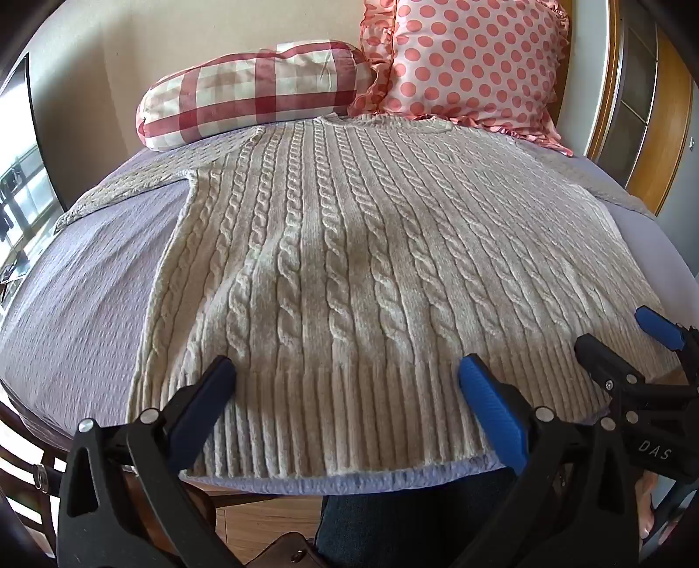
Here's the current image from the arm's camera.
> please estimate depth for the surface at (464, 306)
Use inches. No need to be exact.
5 in.
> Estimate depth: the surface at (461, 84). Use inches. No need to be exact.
14 in.
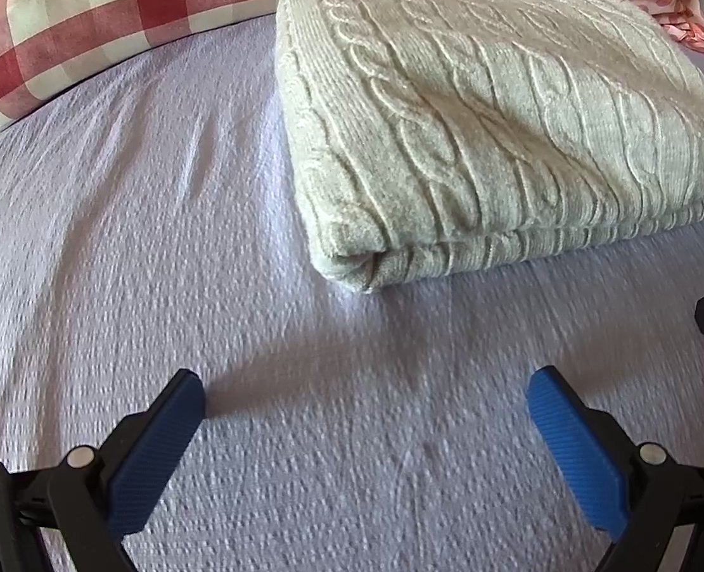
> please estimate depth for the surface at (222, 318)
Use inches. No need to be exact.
5 in.
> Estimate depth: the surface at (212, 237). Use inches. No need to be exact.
6 in.
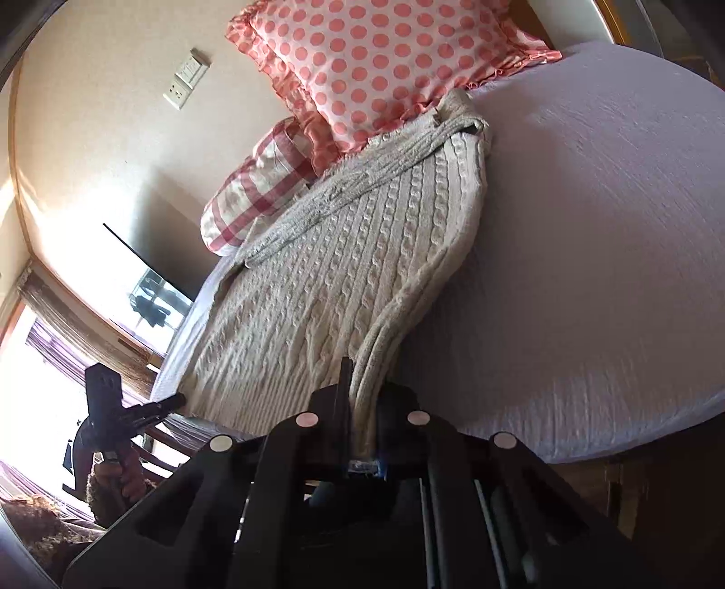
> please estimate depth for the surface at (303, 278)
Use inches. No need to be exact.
11 in.
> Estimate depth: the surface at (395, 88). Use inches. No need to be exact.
15 in.
